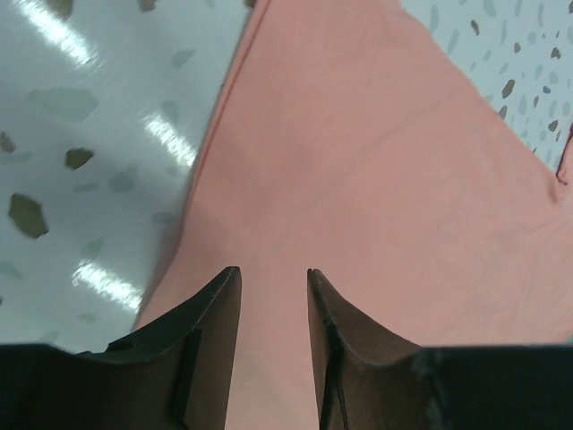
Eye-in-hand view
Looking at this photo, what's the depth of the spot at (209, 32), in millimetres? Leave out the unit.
171
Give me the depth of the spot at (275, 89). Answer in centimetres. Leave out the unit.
19.6
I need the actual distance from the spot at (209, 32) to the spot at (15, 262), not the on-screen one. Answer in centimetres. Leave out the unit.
13.9
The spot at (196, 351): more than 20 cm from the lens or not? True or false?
false
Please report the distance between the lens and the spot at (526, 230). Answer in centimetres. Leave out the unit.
39.8
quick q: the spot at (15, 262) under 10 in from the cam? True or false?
true
